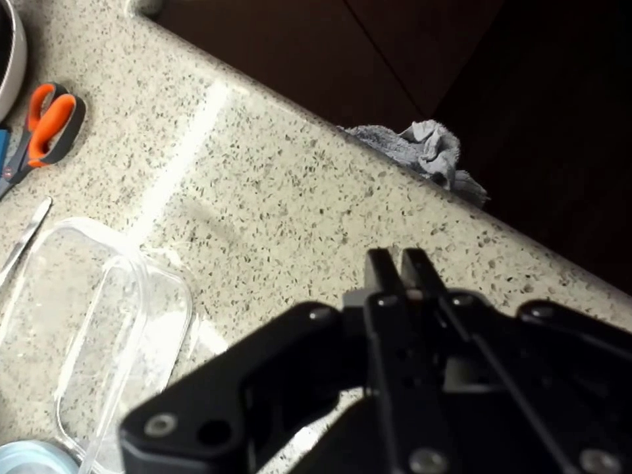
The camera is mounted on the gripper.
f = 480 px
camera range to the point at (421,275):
15.4 cm
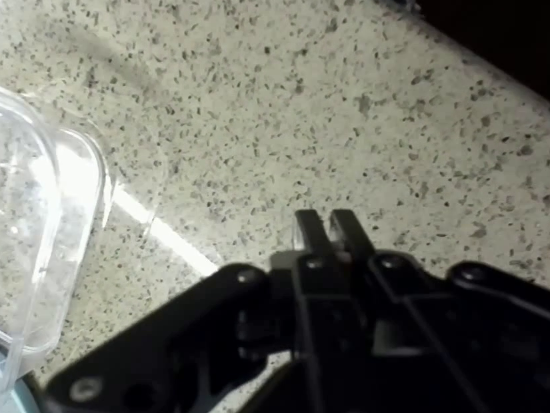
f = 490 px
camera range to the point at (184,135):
27.0 cm
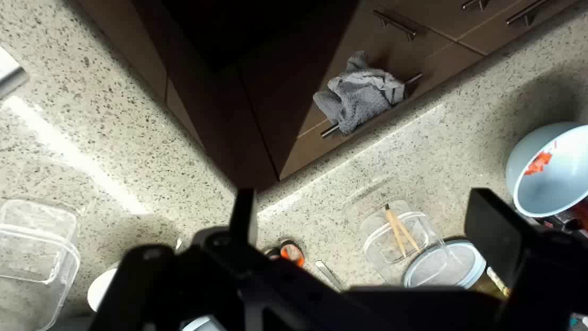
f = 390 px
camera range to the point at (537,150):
61.9 cm
